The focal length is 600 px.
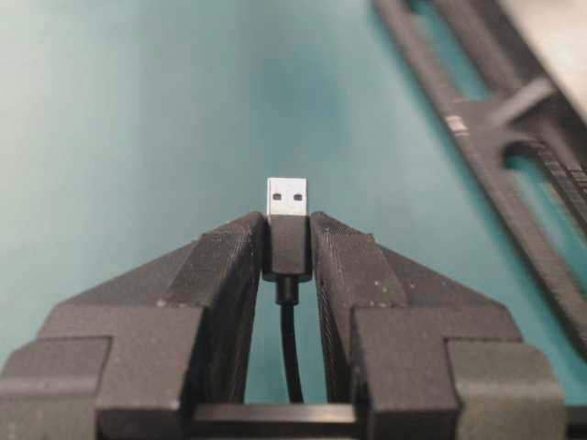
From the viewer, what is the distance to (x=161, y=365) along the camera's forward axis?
7.4 cm

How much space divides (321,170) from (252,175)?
28mm

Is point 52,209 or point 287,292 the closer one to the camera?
point 287,292

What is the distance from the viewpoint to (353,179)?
0.24 meters

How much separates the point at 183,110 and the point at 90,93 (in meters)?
0.04

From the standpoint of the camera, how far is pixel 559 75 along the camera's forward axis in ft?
0.84

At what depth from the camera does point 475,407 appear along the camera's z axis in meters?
0.07

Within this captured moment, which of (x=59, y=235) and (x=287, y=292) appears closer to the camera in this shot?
(x=287, y=292)

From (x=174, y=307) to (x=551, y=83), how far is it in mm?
226

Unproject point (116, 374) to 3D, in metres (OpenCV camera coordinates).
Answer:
(-0.021, 0.018, 0.072)

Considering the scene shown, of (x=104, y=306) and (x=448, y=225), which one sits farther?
(x=448, y=225)

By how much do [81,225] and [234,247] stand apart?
4.82 inches

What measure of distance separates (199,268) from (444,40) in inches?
8.77

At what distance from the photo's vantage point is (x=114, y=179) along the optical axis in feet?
0.75

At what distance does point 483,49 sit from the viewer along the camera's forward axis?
0.28 metres

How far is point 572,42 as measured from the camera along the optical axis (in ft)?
0.87

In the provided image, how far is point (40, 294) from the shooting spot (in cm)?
20.8

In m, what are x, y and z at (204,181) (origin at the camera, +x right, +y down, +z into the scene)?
(-0.034, -0.018, 0.232)

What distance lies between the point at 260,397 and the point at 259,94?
12.6 centimetres

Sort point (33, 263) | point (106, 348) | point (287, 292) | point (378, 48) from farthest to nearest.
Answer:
1. point (378, 48)
2. point (33, 263)
3. point (287, 292)
4. point (106, 348)

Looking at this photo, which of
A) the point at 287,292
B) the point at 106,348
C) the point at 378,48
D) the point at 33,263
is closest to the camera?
the point at 106,348

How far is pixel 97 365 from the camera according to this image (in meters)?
0.07

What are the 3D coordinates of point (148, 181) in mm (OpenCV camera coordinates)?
(-55, -18, 230)
